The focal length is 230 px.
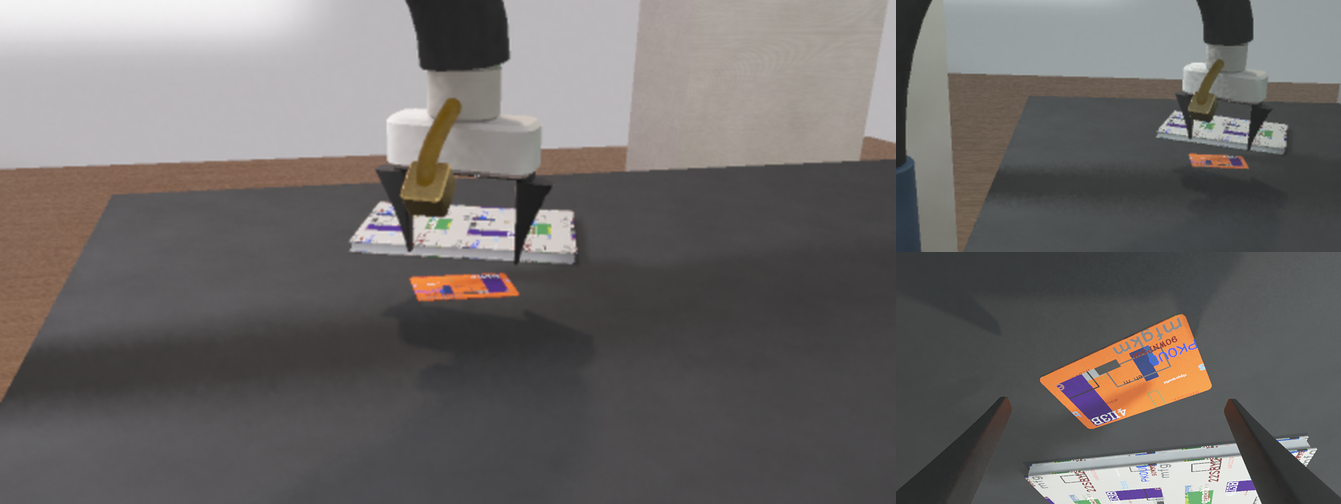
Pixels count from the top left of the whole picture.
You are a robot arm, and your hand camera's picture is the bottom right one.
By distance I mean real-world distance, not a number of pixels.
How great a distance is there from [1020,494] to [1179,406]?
19.3cm

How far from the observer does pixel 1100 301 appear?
10.4cm

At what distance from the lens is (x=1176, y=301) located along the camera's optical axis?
10.4 cm

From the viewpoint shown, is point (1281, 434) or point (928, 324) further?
point (1281, 434)

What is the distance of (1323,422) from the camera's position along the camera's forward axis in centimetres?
15.9

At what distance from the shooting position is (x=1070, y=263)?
94mm

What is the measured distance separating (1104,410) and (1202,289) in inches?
3.53

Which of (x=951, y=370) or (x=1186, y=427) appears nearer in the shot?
(x=951, y=370)

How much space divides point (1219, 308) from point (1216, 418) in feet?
0.263

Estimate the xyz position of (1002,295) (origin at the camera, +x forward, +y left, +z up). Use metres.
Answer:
(0.102, 0.051, 0.036)

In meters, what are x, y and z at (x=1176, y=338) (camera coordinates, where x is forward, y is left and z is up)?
(0.115, -0.028, 0.019)

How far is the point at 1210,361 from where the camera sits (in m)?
0.126

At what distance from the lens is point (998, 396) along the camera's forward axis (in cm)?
14.4

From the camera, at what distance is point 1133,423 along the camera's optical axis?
161 millimetres

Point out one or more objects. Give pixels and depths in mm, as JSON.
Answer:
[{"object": "card", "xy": [1132, 375], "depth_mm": 131}, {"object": "book", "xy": [1156, 476], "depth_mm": 189}]

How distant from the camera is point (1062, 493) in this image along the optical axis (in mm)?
210

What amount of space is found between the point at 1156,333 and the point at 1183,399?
2.02 inches

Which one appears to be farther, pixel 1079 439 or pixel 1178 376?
pixel 1079 439
